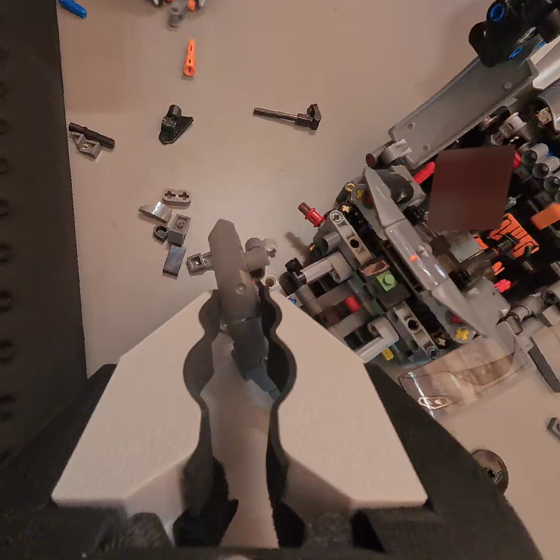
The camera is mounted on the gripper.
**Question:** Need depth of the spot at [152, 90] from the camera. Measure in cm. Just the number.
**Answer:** 22

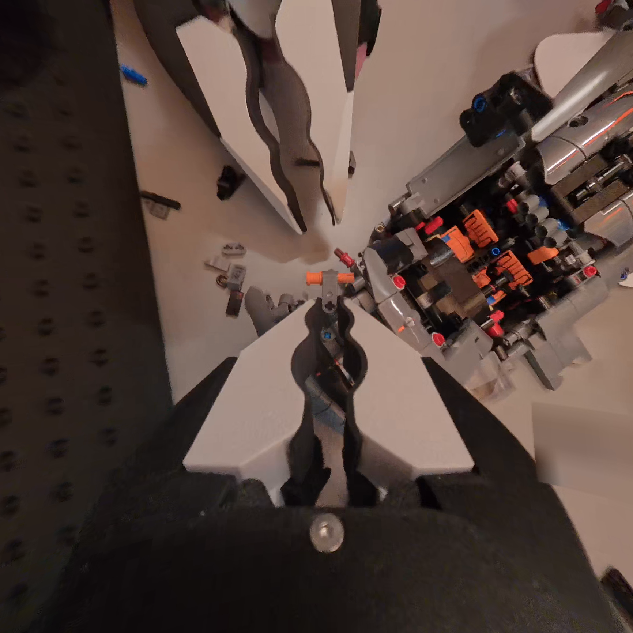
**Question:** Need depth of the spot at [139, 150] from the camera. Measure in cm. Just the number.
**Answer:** 21

